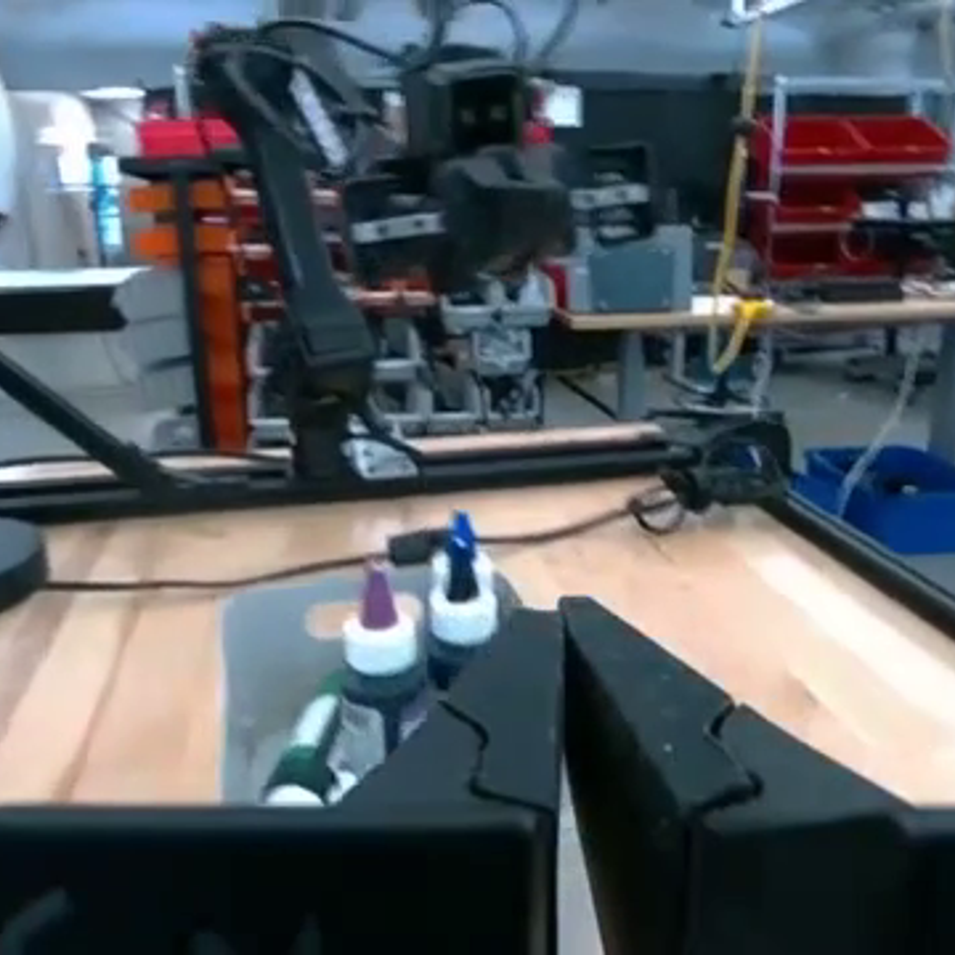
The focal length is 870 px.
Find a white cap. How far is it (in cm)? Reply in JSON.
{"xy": [383, 651], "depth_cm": 33.0}
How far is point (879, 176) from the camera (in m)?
3.86
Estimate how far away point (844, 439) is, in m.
3.25
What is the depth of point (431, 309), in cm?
225.0
